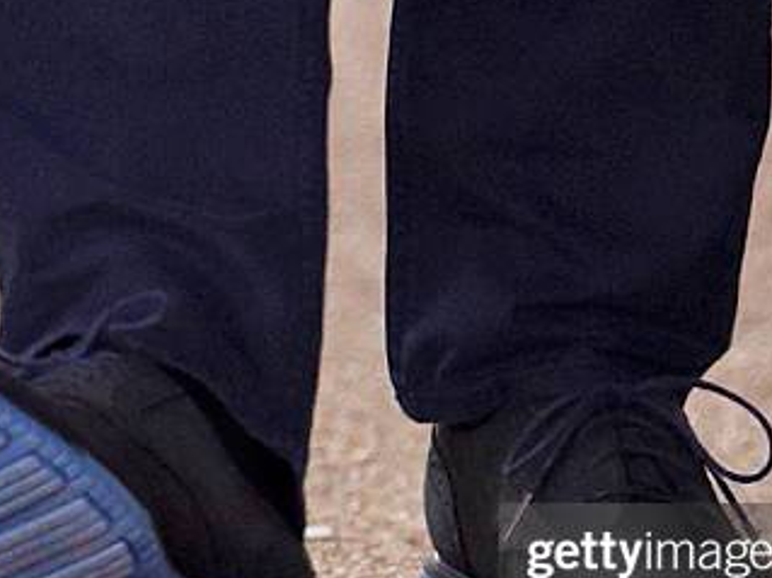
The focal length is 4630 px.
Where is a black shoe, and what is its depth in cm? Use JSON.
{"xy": [83, 550], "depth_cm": 177.3}
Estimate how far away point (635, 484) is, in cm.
208.0
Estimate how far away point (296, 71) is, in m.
1.878
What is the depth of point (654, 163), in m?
2.123
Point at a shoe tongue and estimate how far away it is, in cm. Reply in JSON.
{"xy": [625, 465], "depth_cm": 208.3}
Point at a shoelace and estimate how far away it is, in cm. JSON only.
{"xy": [644, 405], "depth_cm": 210.4}
